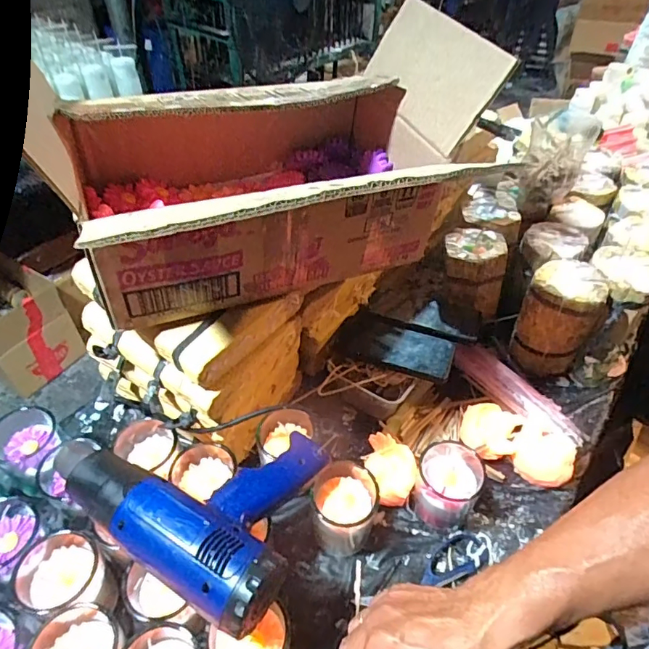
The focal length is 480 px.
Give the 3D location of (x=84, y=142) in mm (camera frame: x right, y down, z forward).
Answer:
(-258, -196, 514)

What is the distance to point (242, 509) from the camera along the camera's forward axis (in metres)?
0.44

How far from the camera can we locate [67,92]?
4.178 feet

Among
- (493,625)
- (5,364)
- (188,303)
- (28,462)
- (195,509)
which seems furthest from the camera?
(5,364)

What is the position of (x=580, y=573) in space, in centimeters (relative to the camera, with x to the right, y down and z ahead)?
(18.2, 17.7, 34.0)

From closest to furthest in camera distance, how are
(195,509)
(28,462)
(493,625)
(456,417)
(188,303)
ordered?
1. (493,625)
2. (195,509)
3. (188,303)
4. (28,462)
5. (456,417)

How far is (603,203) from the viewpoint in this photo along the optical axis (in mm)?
789

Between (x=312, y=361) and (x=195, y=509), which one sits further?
(x=312, y=361)

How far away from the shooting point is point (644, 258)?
2.208ft

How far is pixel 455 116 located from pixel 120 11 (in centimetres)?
184.1

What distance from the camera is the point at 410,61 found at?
514 millimetres

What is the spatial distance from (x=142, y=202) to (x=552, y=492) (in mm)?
590

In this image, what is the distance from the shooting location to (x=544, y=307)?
2.101 feet

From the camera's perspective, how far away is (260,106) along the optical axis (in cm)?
47.3

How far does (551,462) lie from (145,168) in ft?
1.98

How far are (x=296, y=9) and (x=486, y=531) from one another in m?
1.48

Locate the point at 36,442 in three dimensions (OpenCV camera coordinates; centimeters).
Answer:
(-33.4, 13.7, 55.4)

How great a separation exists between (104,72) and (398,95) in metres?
1.15

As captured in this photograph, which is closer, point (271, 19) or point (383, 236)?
point (383, 236)

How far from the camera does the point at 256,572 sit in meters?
0.38

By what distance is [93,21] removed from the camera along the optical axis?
178.8 cm

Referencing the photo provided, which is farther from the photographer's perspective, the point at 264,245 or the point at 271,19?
the point at 271,19

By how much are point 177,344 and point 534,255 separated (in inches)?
19.83
